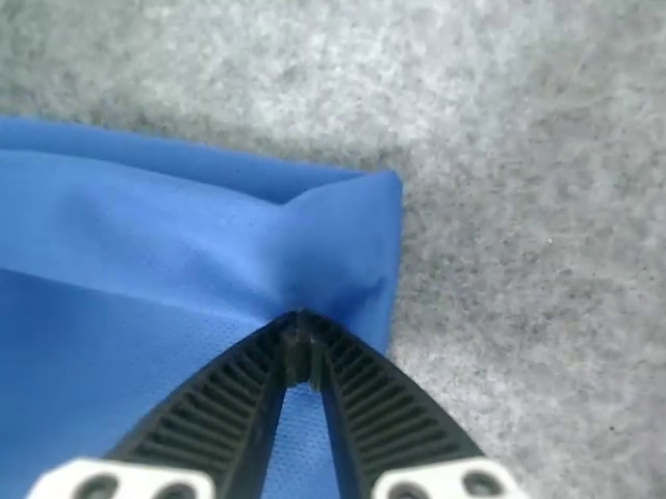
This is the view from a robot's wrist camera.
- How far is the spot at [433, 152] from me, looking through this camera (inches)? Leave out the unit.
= 4.3
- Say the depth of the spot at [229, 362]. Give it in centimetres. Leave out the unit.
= 10.0
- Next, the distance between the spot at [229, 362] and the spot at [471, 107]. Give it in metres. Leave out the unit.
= 0.077
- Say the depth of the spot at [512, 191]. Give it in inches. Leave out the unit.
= 4.3
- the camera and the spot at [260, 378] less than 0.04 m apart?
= no
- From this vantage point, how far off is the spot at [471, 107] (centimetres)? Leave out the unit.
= 10.6
